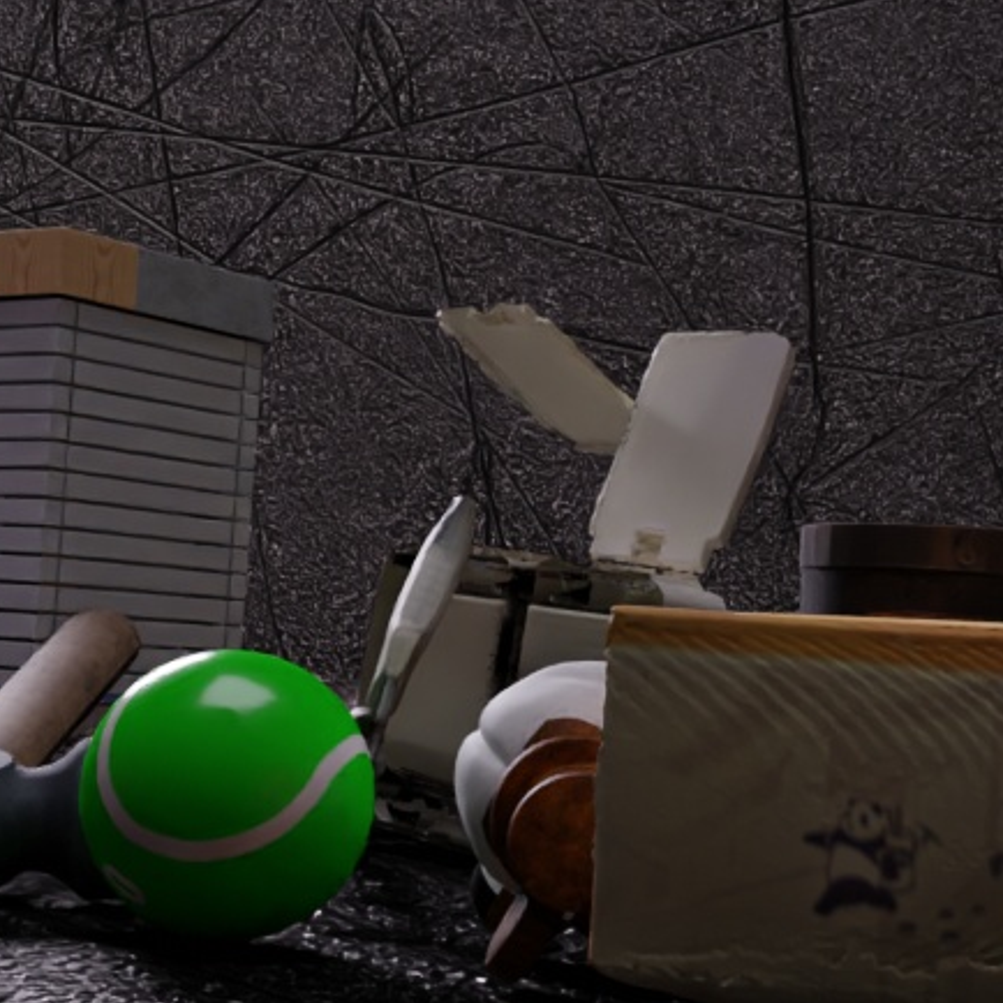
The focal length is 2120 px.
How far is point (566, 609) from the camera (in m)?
0.65
